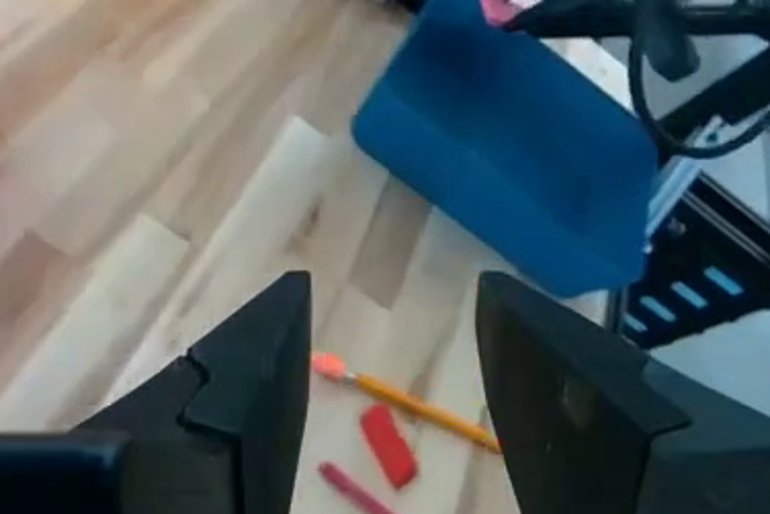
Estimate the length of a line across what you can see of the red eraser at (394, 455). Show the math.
Actual span ≈ 5.0 cm
Opposite edges: (369, 408), (408, 482)
Span in pixels = √((408 - 369)² + (482 - 408)²) = 84 px
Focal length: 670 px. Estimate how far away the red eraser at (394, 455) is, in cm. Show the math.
Distance = focal length · actual span / span in pixels = 670 · 5.0 / 84 = 39.9 cm
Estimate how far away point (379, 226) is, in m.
0.502
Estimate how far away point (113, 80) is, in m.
0.449
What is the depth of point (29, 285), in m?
0.360
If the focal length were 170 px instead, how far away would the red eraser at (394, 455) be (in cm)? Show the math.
Distance = focal length · actual span / span in pixels = 170 · 5.0 / 84 = 10.1 cm
